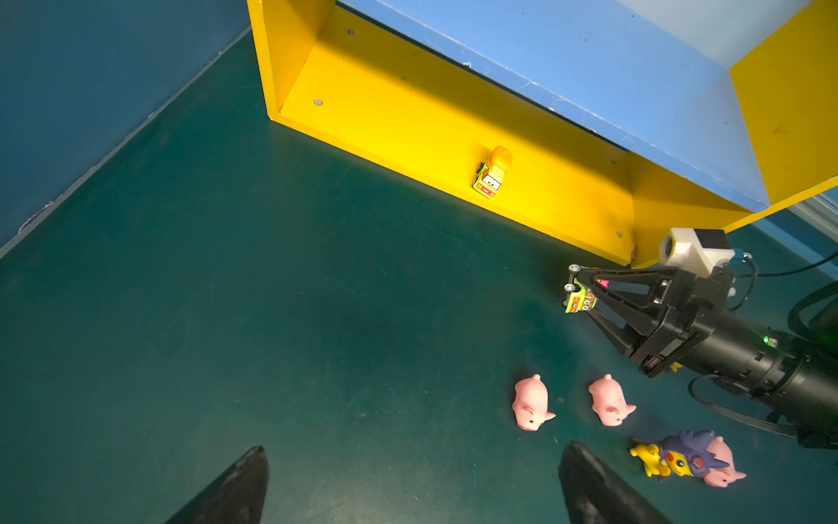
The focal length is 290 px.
From the camera's view, which side of the pig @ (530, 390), left or right, is farther from the gripper?
right
If the gripper's shell got scuffed by the pig, which side, left or right in the camera's view, would the scuff most likely be on?
right
